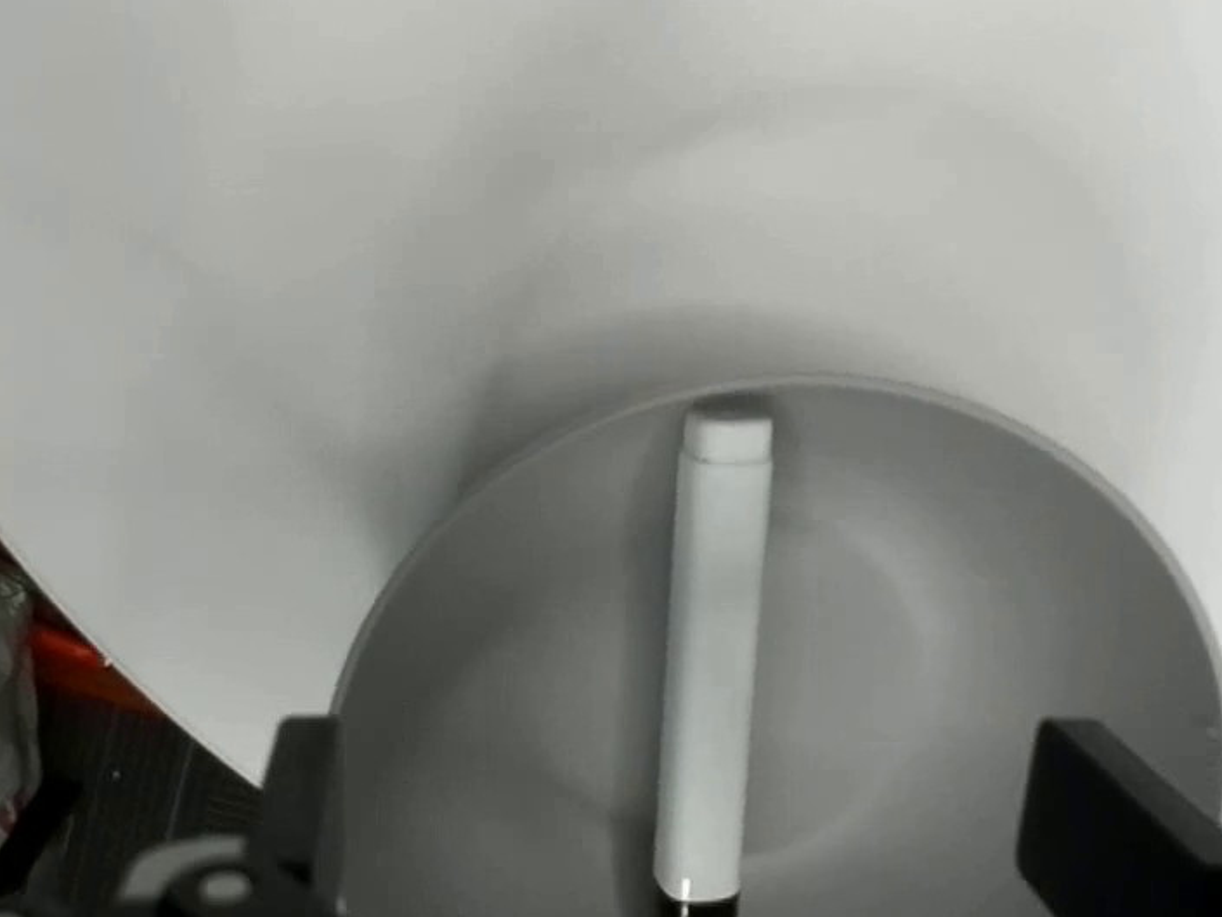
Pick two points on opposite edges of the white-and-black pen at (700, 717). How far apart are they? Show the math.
Physical size ≈ 1.8 cm
Edges: (662, 714), (750, 721)
Size in pixels = sqrt((750 - 662)^2 + (721 - 714)^2) = 88 px
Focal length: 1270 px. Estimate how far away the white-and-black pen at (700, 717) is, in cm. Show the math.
Depth = focal length * physical size / size in pixels = 1270 * 1.8 / 88 = 26.0 cm
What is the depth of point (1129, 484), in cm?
28.6
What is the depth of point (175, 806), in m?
1.20
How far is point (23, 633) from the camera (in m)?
1.08
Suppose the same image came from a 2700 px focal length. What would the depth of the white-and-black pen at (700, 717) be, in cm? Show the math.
Depth = focal length * physical size / size in pixels = 2700 * 1.8 / 88 = 55.2 cm
